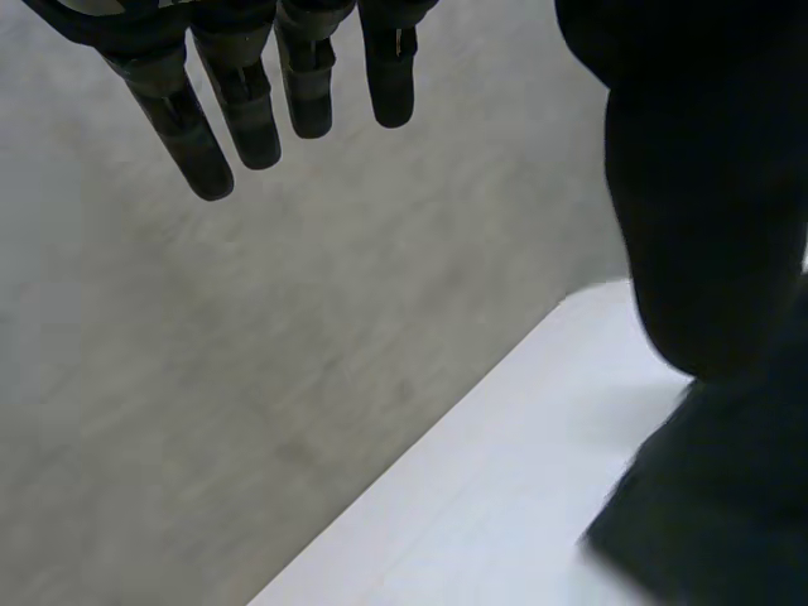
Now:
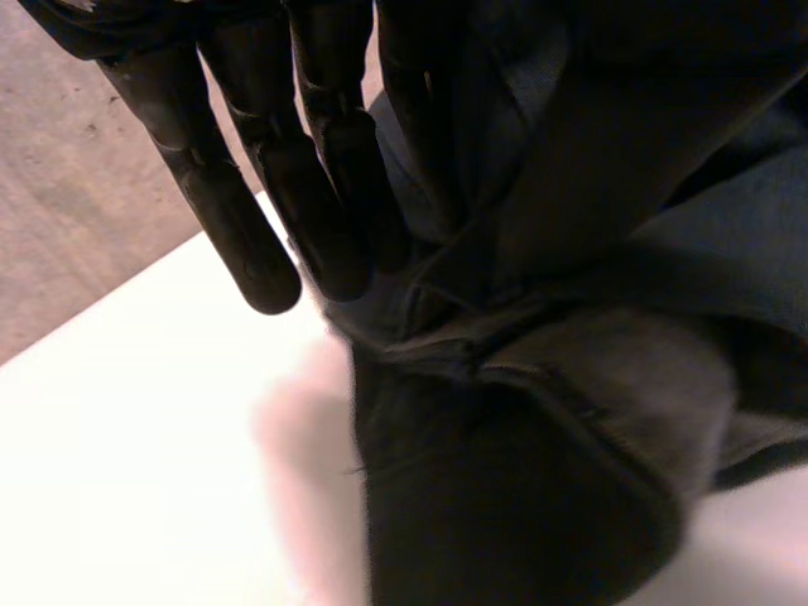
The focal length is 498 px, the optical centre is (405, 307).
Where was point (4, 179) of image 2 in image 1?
[257, 440]
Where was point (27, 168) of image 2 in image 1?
[272, 428]
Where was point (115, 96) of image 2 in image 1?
[333, 361]
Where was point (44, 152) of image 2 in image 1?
[285, 413]
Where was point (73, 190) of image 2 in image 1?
[302, 441]
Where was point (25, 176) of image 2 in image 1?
[271, 435]
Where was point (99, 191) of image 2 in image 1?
[318, 440]
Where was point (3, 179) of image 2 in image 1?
[257, 440]
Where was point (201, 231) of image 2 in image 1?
[390, 465]
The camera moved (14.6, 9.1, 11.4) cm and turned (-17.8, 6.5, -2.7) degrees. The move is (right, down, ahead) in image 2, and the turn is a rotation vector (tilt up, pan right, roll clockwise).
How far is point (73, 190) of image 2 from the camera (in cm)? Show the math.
Match in image 1: (302, 441)
Lens distortion: small
Corrected for the turn = (302, 441) rotated by (17.8, -6.5, 2.7) degrees = (243, 278)
Parallax in x = 243 - 73 = 170 px
Pixels from centre = 243 - 405 = -162 px
Depth = (focal length × move right - pixels from centre × move ahead) / parallax = (498 × 14.6 - (-162) × 11.4) / 170 = (7270.8 - (-1846.8)) / 170 = 9117.6 / 170 = 53.6 cm
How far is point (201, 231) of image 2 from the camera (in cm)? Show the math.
Match in image 1: (390, 465)
Lens distortion: small
Corrected for the turn = (390, 465) rotated by (17.8, -6.5, 2.7) degrees = (331, 304)
Parallax in x = 331 - 201 = 130 px
Pixels from centre = 331 - 405 = -74 px
Depth = (focal length × move right - pixels from centre × move ahead) / parallax = (498 × 14.6 - (-74) × 11.4) / 130 = (7270.8 - (-843.6)) / 130 = 8114.4 / 130 = 62.4 cm
